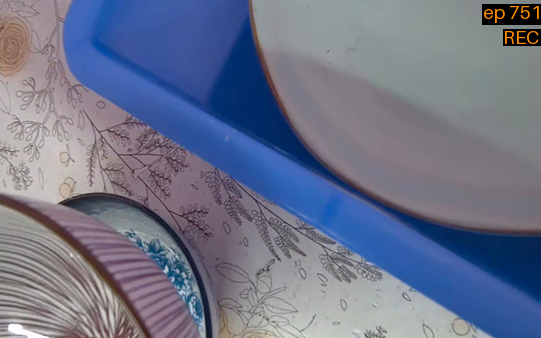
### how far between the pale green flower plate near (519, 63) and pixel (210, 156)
12.5 cm.

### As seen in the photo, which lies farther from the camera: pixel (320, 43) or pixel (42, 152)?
Pixel (42, 152).

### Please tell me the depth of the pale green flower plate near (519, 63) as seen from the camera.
15.8 cm.

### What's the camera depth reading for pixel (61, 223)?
7.9 cm.

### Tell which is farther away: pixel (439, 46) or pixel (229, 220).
Pixel (229, 220).

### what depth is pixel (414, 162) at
15.4 cm.

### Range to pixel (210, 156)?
11.2 cm.

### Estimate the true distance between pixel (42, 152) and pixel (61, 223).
19.8 cm.

